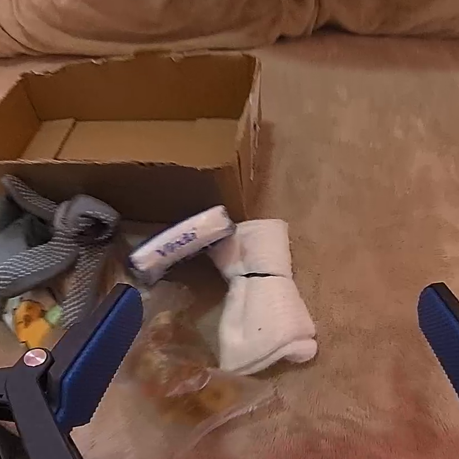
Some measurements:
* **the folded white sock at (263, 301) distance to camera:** 17.4 centimeters
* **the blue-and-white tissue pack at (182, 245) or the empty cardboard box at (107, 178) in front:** the blue-and-white tissue pack
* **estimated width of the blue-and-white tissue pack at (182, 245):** 1.8 centimeters
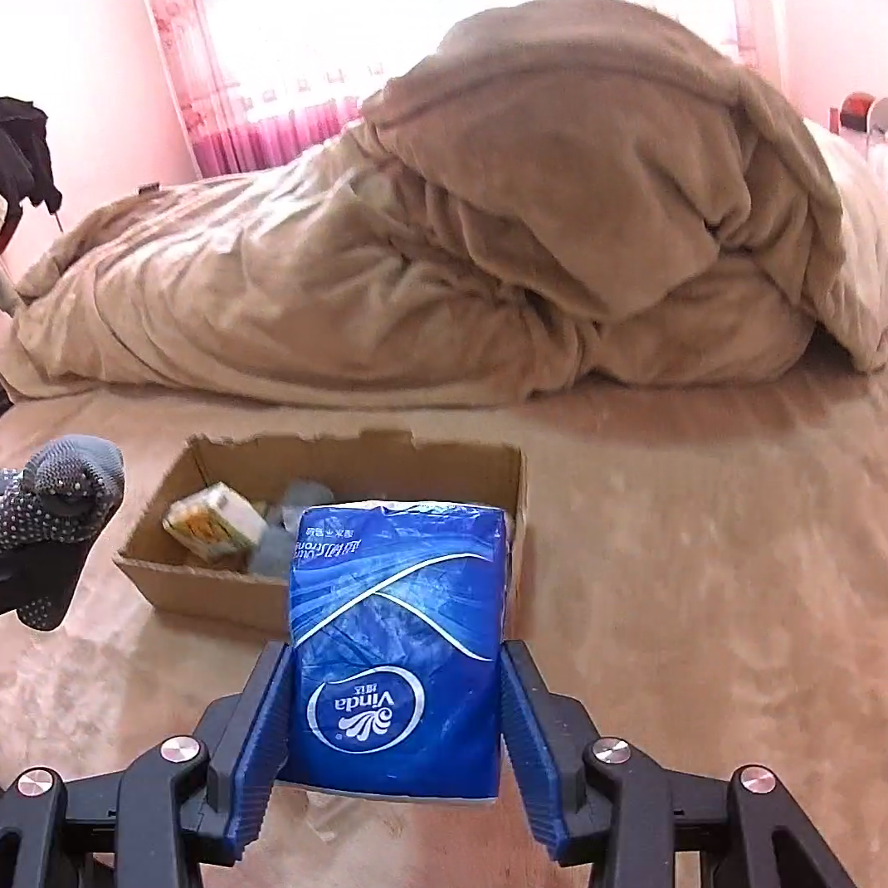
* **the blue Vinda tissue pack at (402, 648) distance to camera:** 11.1 centimeters
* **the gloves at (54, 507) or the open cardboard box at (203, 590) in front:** the gloves
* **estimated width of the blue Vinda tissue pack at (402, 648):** 4.8 centimeters
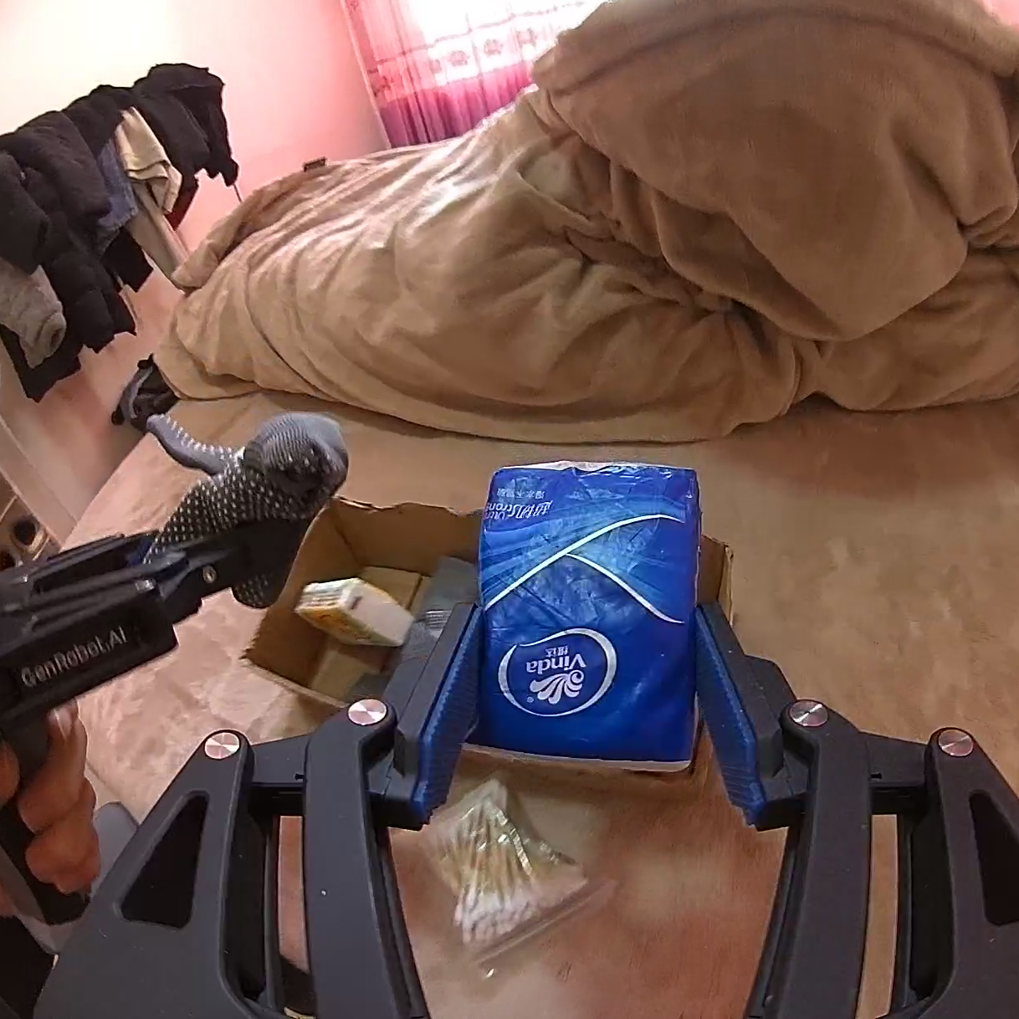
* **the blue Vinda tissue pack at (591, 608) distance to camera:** 10.9 centimeters
